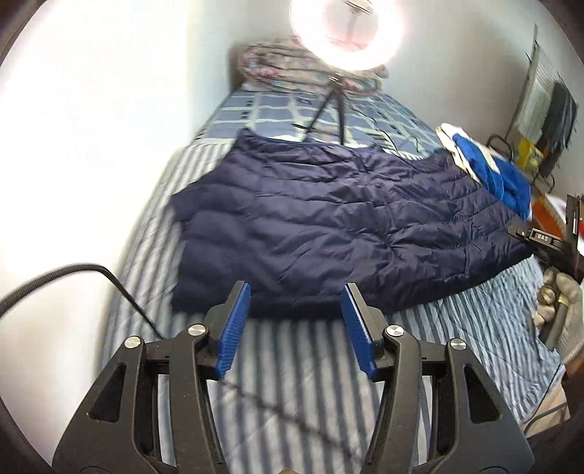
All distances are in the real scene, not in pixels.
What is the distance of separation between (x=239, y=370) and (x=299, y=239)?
170 millimetres

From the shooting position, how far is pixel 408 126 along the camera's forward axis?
758 mm

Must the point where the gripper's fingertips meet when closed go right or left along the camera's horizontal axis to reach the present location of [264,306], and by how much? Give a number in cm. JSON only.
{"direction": "left", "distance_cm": 2.9}

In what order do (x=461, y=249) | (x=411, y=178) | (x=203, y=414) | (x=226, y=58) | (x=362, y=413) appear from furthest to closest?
(x=226, y=58), (x=411, y=178), (x=461, y=249), (x=362, y=413), (x=203, y=414)

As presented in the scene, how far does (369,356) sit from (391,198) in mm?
340

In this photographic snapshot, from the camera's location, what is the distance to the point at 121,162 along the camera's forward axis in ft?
0.82

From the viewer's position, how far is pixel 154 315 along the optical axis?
213mm

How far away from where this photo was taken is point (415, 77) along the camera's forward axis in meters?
1.12

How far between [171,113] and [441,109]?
5.933ft

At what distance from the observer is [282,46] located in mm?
695

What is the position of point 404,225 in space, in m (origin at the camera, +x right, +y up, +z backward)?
(0.172, 0.008, -0.316)

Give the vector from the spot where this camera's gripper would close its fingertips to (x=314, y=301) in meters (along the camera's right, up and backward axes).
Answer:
(0.024, -0.040, -0.100)

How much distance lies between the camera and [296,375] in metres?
0.19

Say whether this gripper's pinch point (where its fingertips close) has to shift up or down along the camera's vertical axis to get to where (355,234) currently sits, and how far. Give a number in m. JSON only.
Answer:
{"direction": "up", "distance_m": 0.030}

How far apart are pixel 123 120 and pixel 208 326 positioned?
330 mm

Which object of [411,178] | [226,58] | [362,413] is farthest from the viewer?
[226,58]

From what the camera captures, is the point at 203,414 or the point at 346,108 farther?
the point at 346,108

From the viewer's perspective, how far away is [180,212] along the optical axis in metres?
0.31

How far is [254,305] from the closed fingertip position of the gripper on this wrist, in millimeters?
111

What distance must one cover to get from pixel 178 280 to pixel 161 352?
7.29 inches

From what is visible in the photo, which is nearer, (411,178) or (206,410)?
(206,410)

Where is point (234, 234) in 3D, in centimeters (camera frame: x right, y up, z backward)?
(-7.3, -0.5, -27.6)

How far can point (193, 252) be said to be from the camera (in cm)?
25.4

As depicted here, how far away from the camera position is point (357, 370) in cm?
20.0

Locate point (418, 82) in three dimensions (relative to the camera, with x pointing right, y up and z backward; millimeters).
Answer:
(892, 1047, -1150)

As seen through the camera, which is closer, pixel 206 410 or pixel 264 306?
pixel 206 410

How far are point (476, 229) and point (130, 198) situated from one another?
0.60 meters
